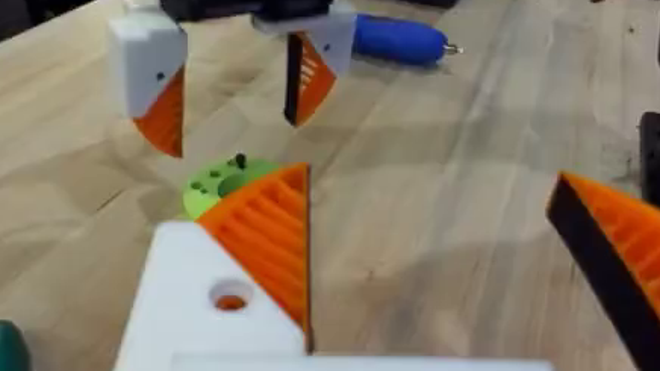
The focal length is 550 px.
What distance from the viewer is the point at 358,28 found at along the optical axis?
0.63 m

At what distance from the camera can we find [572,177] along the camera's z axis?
188 mm

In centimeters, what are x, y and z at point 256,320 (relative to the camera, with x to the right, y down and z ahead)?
(-1.7, 3.1, 12.9)

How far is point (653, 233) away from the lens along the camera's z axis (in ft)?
0.58

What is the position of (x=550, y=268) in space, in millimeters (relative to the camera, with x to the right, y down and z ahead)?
(154, 58, 400)

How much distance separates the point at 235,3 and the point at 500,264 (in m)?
0.25

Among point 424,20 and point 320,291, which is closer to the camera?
point 320,291

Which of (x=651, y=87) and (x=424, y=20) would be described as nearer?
(x=651, y=87)

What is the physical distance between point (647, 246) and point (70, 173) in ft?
1.38

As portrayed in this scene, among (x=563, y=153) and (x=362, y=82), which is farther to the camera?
(x=362, y=82)

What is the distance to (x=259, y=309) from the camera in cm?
13.2

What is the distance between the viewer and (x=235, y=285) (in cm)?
13.9

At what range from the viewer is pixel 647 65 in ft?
2.18

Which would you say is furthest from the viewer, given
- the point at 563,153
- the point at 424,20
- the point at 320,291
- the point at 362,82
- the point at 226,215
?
the point at 424,20

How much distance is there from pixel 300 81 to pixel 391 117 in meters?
0.17

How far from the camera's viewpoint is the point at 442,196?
0.46 meters

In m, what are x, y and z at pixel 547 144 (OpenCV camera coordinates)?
(0.201, -0.038, 0.523)

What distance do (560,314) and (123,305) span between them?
0.925 feet

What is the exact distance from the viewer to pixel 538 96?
1.953ft

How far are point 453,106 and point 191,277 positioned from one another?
473 mm

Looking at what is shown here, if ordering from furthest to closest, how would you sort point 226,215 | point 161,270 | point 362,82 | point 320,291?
point 362,82 → point 320,291 → point 226,215 → point 161,270

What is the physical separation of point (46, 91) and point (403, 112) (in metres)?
0.37

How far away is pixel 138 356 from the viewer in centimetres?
11.6
